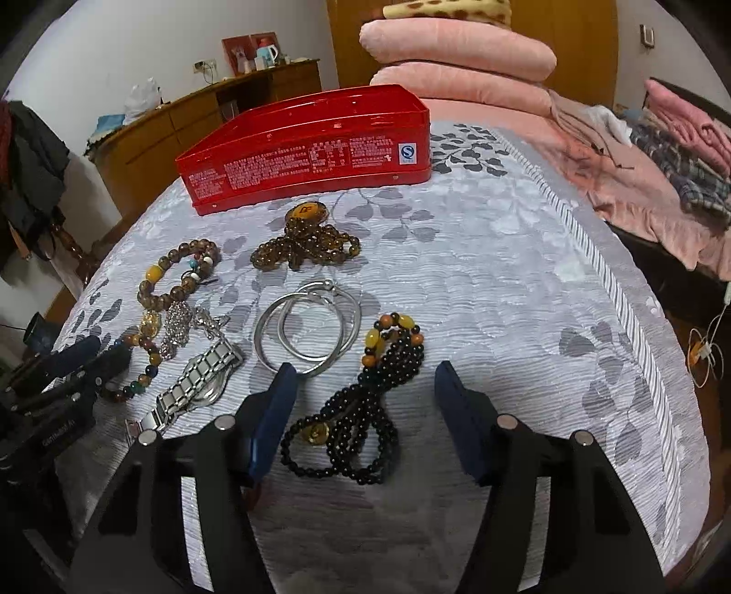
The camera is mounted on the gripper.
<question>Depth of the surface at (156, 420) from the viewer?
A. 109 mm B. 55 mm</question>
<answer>A. 109 mm</answer>
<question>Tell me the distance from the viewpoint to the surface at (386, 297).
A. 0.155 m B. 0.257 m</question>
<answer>A. 0.155 m</answer>
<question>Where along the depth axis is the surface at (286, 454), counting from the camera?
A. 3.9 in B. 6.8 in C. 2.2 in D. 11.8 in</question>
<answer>A. 3.9 in</answer>
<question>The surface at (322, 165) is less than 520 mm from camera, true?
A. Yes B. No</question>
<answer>A. Yes</answer>
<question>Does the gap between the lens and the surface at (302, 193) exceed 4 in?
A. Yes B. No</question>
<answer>A. Yes</answer>
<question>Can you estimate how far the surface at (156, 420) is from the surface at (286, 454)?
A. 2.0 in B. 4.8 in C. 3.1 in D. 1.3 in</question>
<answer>C. 3.1 in</answer>
